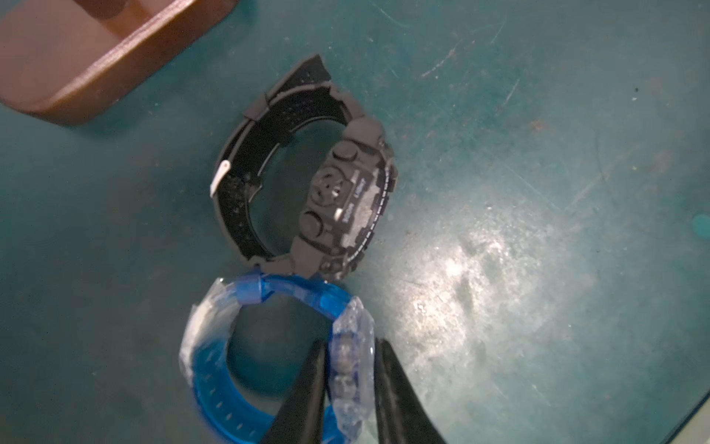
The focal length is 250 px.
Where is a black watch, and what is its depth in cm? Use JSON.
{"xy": [353, 181], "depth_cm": 7.4}
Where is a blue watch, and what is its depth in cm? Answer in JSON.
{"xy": [240, 423], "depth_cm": 10.3}
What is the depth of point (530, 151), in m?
0.12
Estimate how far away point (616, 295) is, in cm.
11.9
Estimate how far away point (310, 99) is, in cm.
10.2
